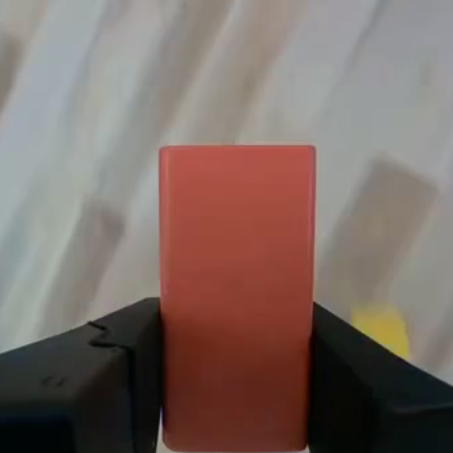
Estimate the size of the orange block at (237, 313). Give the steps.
True span ≈ 6.3 cm
Endpoints: (237, 147), (237, 450)
Span in the image = 450 − 147 = 303 px
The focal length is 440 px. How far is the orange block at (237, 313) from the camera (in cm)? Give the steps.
Distance from the camera = focal length × true span / span in the image = 440 × 6.3 / 303 = 9.1 cm
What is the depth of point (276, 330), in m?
0.089
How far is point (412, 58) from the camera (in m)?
0.280
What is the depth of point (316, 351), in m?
0.084
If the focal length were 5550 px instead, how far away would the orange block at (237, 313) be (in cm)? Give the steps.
Distance from the camera = focal length × true span / span in the image = 5550 × 6.3 / 303 = 115.4 cm
